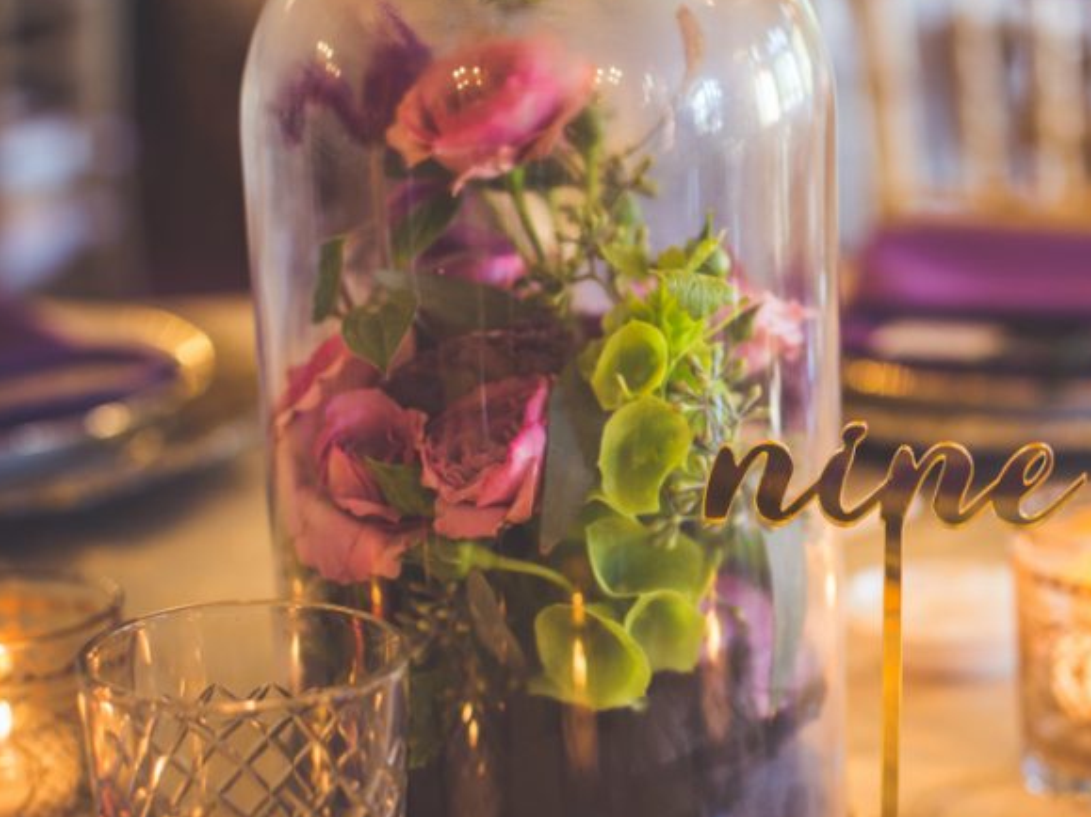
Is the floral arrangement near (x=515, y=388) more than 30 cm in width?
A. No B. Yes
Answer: A
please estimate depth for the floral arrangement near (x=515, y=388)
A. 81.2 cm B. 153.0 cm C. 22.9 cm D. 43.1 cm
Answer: A
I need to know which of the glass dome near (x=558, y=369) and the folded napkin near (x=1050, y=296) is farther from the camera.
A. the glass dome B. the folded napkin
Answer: B
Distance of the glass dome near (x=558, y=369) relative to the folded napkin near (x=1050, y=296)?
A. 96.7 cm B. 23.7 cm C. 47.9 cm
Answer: C
